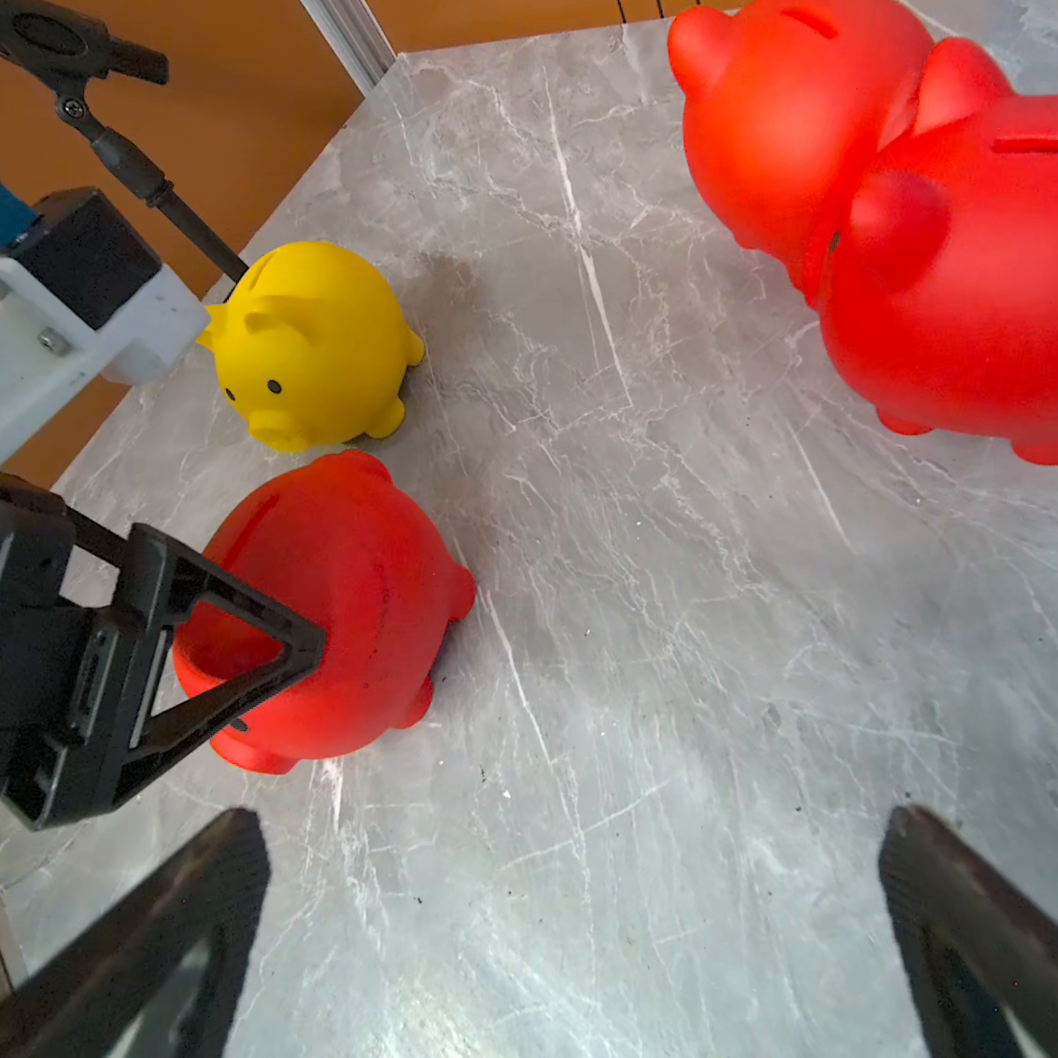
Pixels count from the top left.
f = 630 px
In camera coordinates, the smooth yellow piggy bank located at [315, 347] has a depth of 33.1 cm.
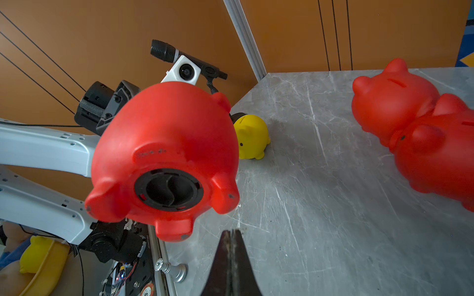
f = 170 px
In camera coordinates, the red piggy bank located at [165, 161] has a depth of 9.1 cm.
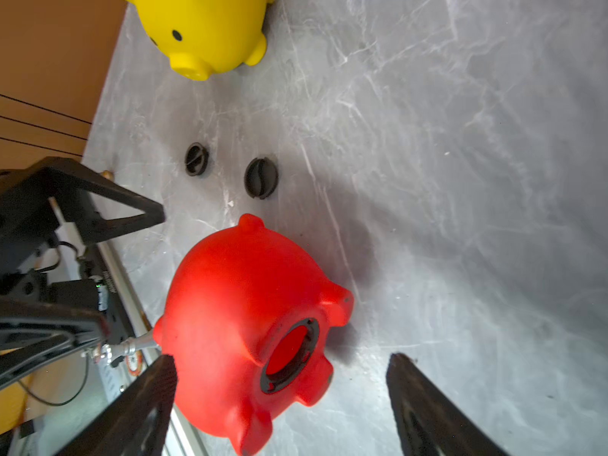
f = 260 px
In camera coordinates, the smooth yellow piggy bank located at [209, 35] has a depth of 19.4 cm.
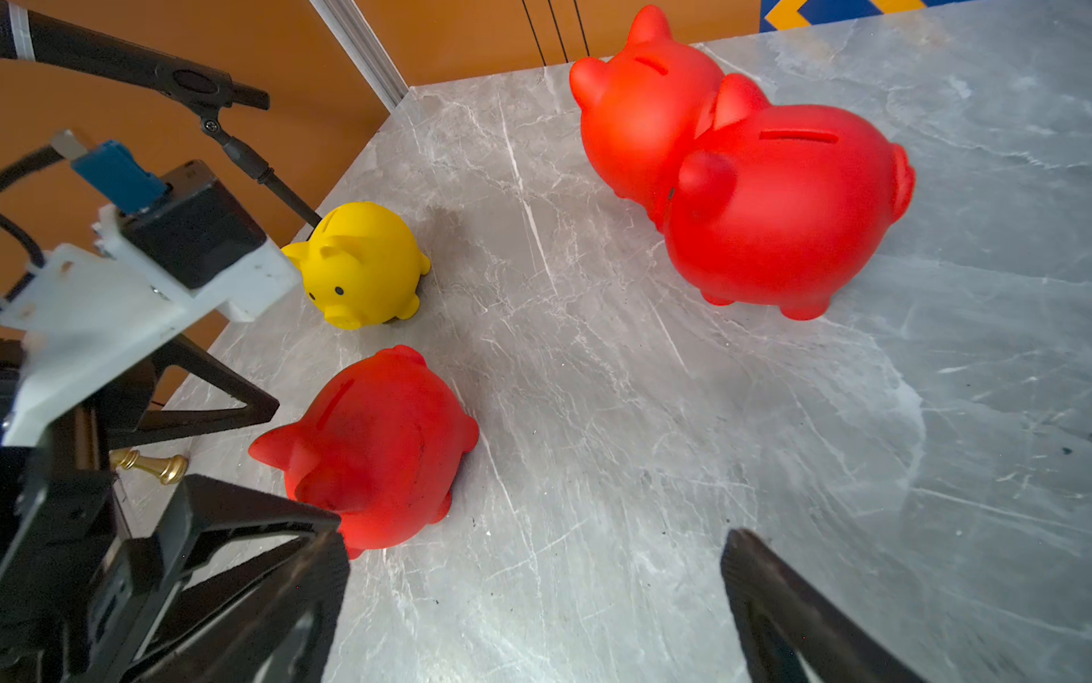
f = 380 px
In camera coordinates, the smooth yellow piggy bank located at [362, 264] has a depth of 33.1 cm.
